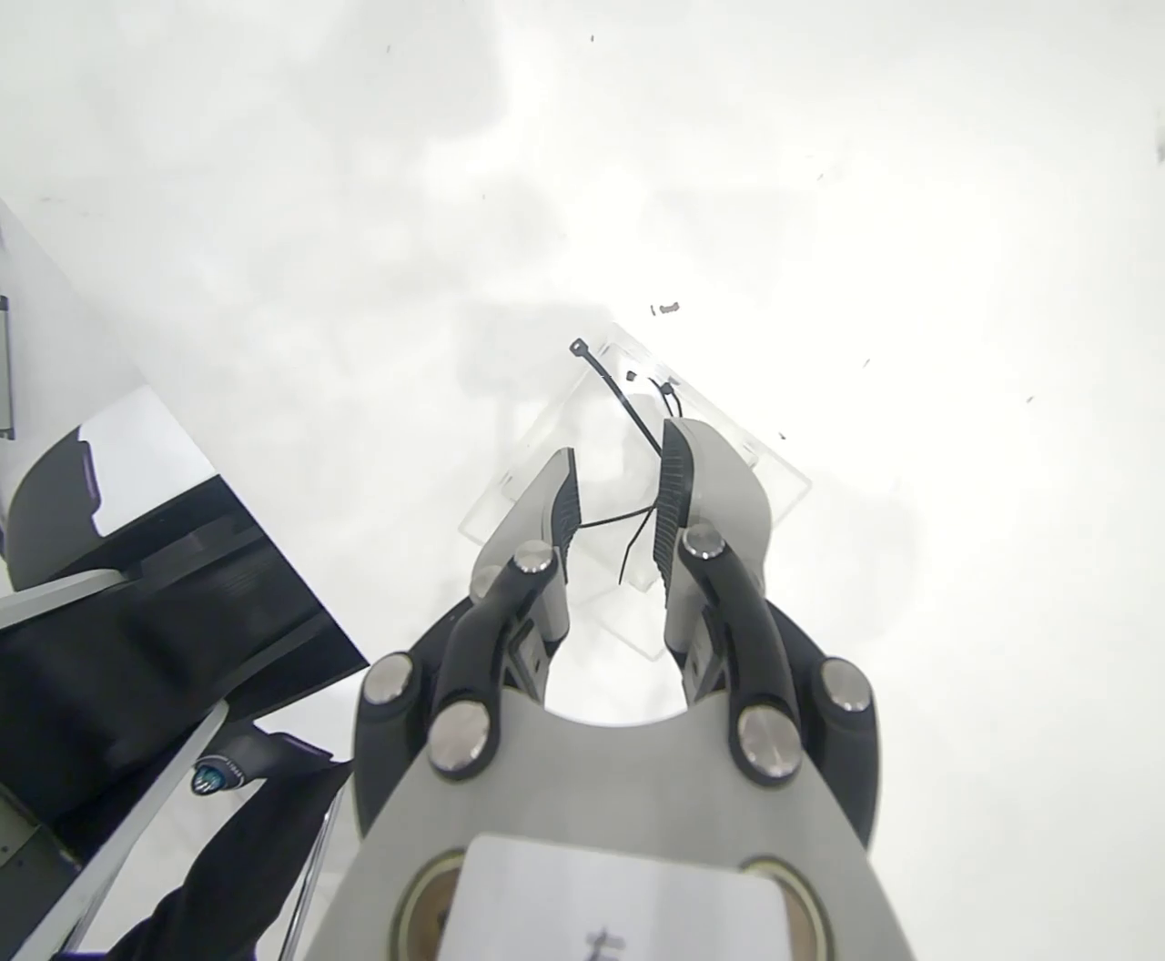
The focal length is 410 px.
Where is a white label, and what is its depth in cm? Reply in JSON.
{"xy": [528, 899], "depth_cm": 4.3}
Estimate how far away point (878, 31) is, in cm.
15.2
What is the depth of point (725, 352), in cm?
17.6
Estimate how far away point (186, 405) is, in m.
0.177
